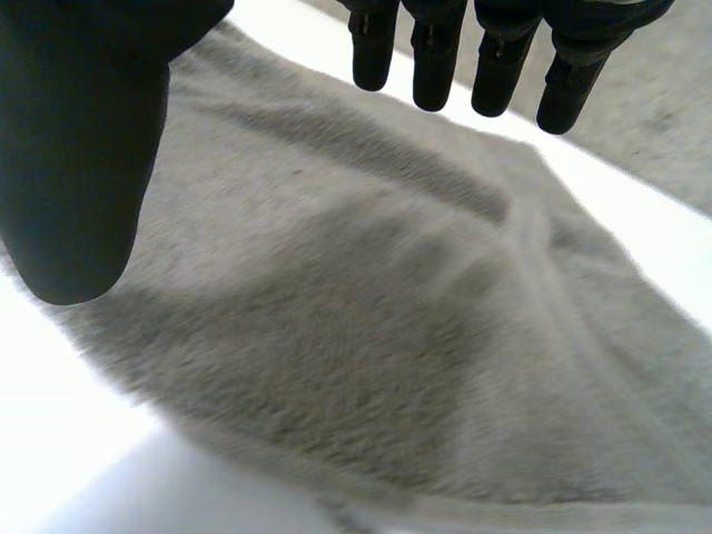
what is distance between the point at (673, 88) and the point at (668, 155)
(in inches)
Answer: Just about 3.1 inches.
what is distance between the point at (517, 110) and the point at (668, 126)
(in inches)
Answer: Just about 7.5 inches.
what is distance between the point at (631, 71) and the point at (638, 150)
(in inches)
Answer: Just about 3.9 inches.
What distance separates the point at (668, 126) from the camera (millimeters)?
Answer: Looks like 540 millimeters.
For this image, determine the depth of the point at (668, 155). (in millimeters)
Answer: Roughly 549 millimeters from the viewpoint.
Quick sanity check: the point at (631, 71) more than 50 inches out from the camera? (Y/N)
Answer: N
